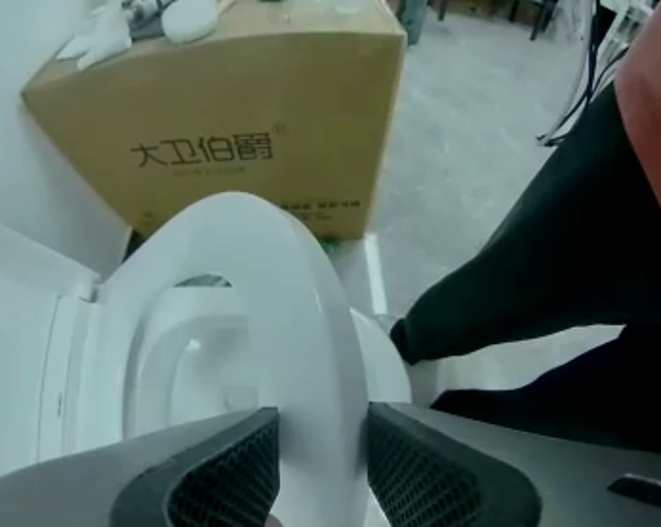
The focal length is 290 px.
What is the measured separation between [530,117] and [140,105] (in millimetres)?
1591

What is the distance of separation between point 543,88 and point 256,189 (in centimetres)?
176.6

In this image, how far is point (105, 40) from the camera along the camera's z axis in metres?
0.387

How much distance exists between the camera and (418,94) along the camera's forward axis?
1.203 m

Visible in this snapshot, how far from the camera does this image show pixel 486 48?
1466 mm

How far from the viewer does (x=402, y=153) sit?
3.412 feet

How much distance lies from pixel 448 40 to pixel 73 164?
6.668 ft

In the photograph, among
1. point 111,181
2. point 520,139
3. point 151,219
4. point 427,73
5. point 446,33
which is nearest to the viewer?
point 111,181

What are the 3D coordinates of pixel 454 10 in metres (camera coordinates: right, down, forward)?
(1.006, -2.005, 1.742)

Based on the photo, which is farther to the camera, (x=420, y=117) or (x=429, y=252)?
(x=420, y=117)

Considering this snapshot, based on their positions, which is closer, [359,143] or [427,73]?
[359,143]

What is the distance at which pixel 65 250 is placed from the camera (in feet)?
1.808

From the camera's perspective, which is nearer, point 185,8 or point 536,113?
point 185,8

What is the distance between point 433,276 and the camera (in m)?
0.839

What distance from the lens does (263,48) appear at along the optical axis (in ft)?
1.263

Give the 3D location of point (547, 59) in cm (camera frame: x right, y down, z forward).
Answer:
(152.2, -140.5, 147.3)

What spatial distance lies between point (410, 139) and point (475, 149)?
271 mm

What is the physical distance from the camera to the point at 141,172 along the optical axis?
1.952ft

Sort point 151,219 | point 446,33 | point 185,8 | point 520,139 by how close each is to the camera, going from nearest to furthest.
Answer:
1. point 185,8
2. point 151,219
3. point 520,139
4. point 446,33

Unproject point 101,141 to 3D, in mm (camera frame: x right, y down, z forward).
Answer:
(-504, -273, 500)

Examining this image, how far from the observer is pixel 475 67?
1342mm

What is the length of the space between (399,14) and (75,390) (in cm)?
207.2

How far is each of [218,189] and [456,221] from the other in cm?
74.2
